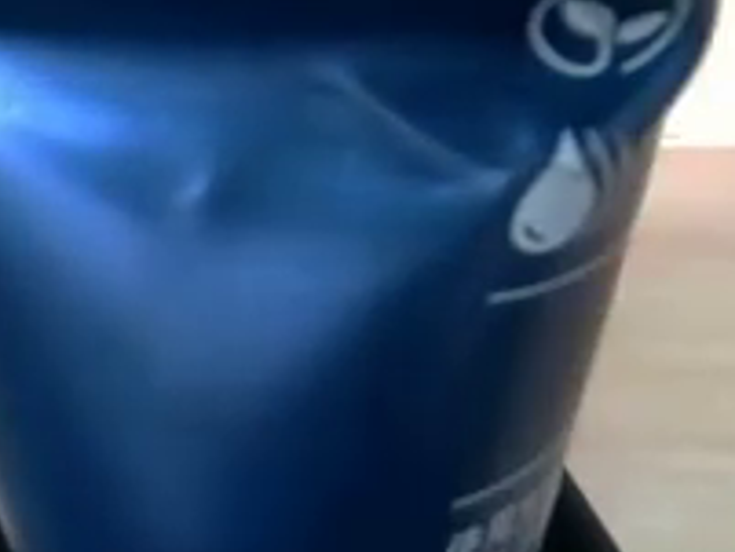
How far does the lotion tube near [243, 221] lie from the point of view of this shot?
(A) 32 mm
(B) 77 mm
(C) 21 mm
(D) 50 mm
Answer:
(D)
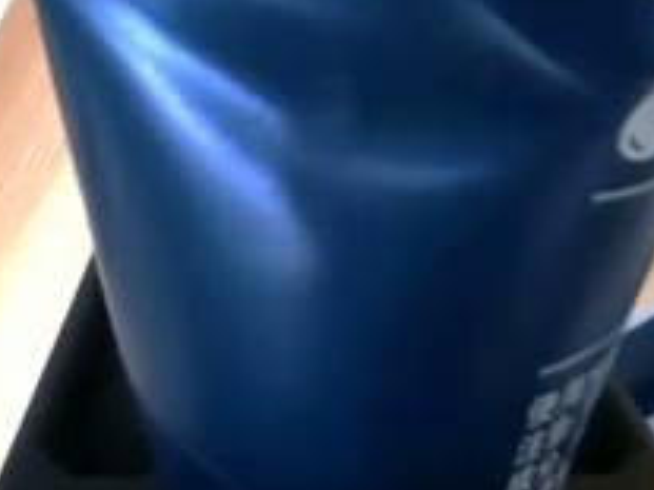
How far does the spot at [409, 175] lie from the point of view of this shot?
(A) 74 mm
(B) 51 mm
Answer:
(B)
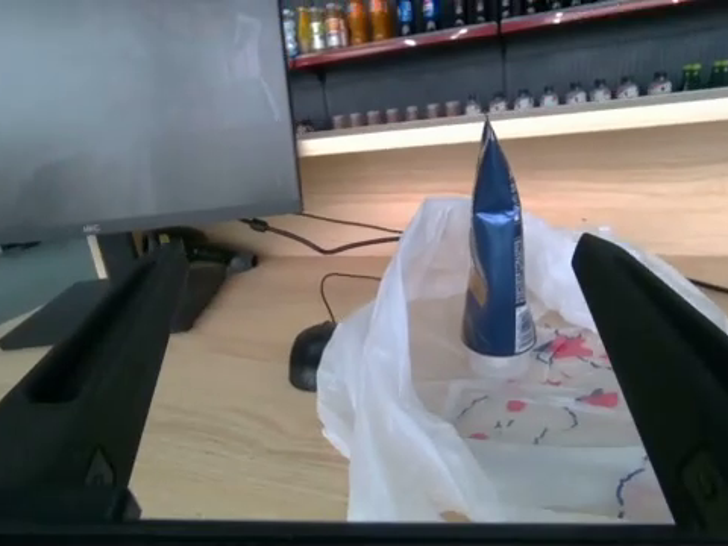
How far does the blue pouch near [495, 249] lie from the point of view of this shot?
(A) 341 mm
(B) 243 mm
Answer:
(A)
